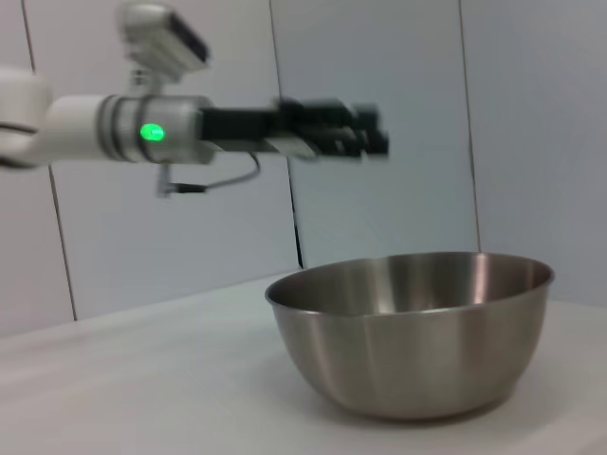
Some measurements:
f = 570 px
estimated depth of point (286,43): 38.8 inches
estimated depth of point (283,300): 19.6 inches
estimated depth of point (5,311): 30.8 inches
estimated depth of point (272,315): 29.3 inches
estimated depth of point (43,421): 19.2 inches
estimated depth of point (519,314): 15.0 inches
